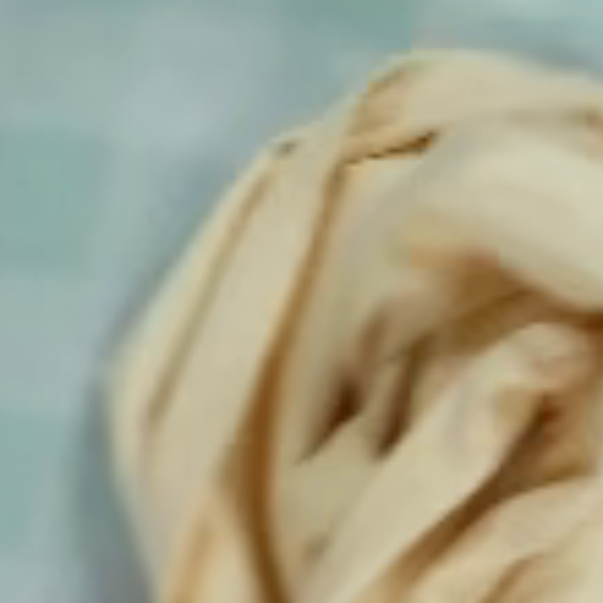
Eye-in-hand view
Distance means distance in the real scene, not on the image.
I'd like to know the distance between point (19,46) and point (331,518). Roughly 6.8 in.
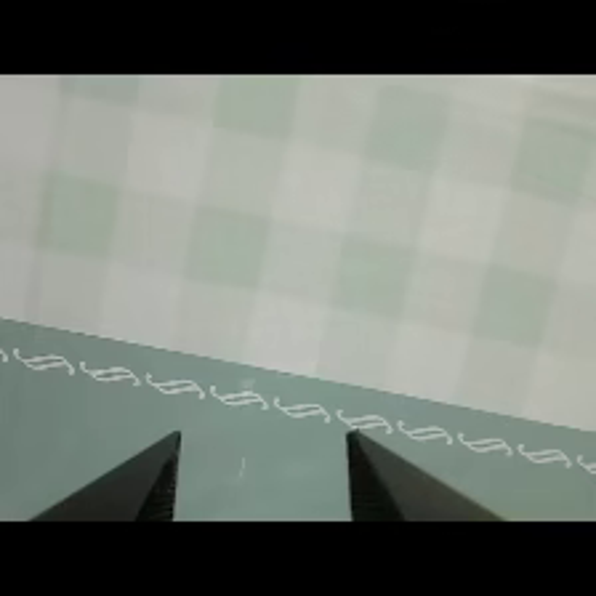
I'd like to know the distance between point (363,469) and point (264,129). Roughly 8.0 in.
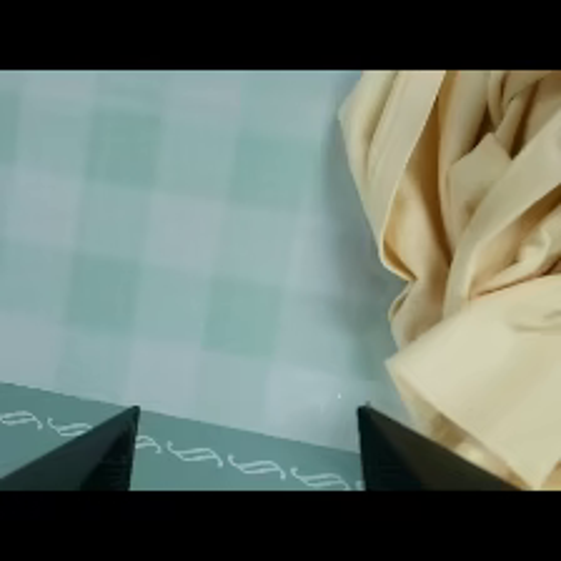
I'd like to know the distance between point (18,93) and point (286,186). Roughly 6.0 in.
